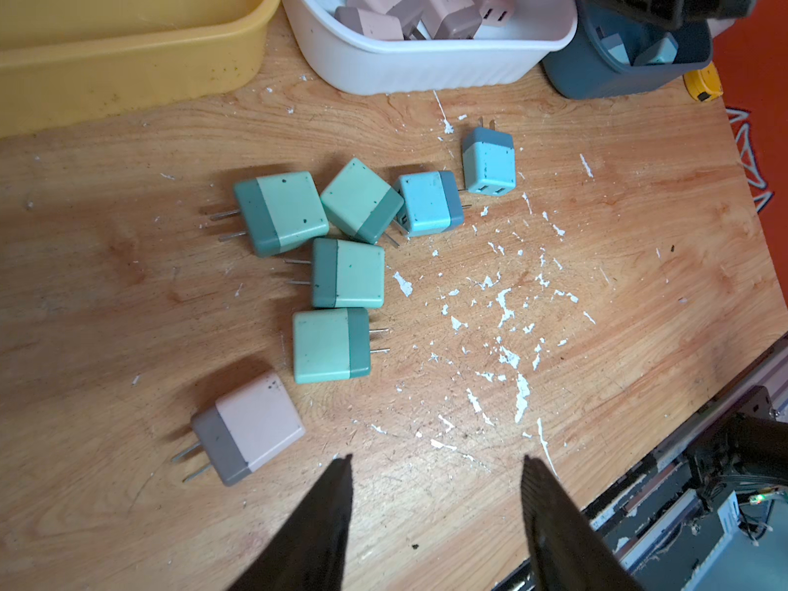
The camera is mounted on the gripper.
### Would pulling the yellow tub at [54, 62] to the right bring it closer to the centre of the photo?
yes

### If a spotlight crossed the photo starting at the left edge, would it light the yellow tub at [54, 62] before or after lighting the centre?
before

